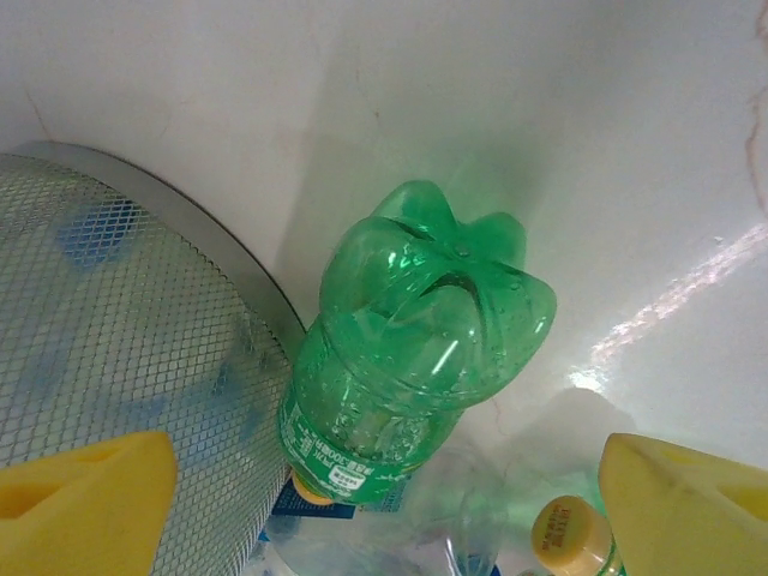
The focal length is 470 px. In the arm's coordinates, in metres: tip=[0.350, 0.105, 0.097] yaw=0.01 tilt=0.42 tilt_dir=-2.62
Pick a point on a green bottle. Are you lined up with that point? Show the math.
Green bottle: at (433, 318)
Spot straight below the gripper: (435, 350)
Offset right in the image ≈ -0.002 m
Offset up in the image ≈ 0.007 m
Image right, in the arm's axes = (cos(yaw), sin(yaw)) = (cos(0.01), sin(0.01)) = (1.000, 0.010)
Image up, in the arm's axes = (-sin(yaw), cos(yaw)) = (-0.010, 1.000)
Move = offset right × image right + offset up × image up = -0.002 × (1.000, 0.010) + 0.007 × (-0.010, 1.000) = (-0.002, 0.007) m
Goal = tip + move = (0.350, 0.105) + (-0.002, 0.007) = (0.348, 0.112) m
Length of the move = √((-0.002)² + 0.007²) = 0.007 m
Lined up (within 0.02 m)? 0.007 < 0.02, so yes
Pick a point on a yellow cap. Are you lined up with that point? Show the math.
Yellow cap: at (571, 539)
Spot straight below the gripper: (435, 350)
Offset right in the image ≈ 0.056 m
Offset up in the image ≈ -0.099 m
Image right, in the arm's axes = (cos(yaw), sin(yaw)) = (cos(0.01), sin(0.01)) = (1.000, 0.010)
Image up, in the arm's axes = (-sin(yaw), cos(yaw)) = (-0.010, 1.000)
Move = offset right × image right + offset up × image up = 0.056 × (1.000, 0.010) + (-0.099) × (-0.010, 1.000) = (0.057, -0.098) m
Goal = tip + move = (0.350, 0.105) + (0.057, -0.098) = (0.407, 0.007) m
Length of the move = √(0.057² + (-0.098)²) = 0.113 m
Lined up (within 0.02 m)? 0.113 ≥ 0.02, so no
